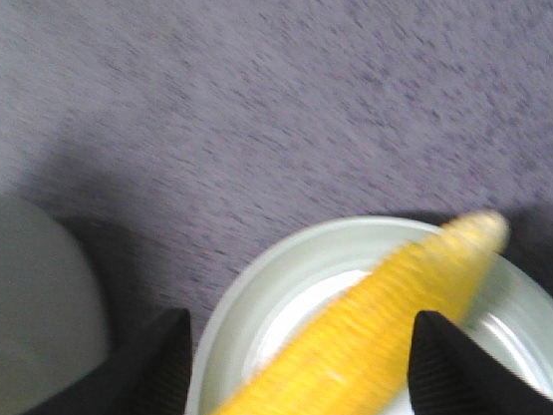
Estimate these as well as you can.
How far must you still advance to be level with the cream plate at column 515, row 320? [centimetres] 7.4 cm from the fingertips.
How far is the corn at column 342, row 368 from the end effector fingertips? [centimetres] Roughly 9.5 cm.
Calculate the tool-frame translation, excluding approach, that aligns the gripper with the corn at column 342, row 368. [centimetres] Go 1.7 cm right and 6.1 cm down.
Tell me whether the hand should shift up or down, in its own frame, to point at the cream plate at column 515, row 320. The gripper should go down.
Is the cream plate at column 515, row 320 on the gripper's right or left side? I'd say right.
